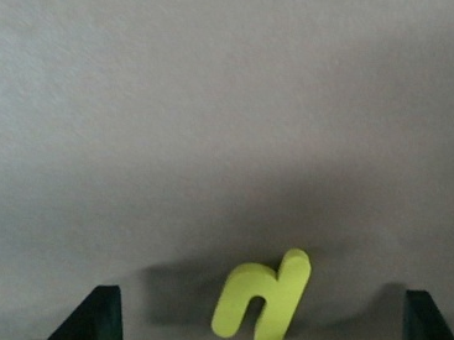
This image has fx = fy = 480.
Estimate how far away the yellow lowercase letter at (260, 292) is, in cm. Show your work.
Real size ≈ 2.3 cm
Edges: (226, 278), (296, 308)
Size in the image = sqrt((296 - 226)^2 + (308 - 278)^2) = 76 px
Depth = focal length * real size / size in the image = 480 * 2.3 / 76 = 14.5 cm
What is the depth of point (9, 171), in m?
0.148
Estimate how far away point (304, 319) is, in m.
0.155
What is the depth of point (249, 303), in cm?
15.4
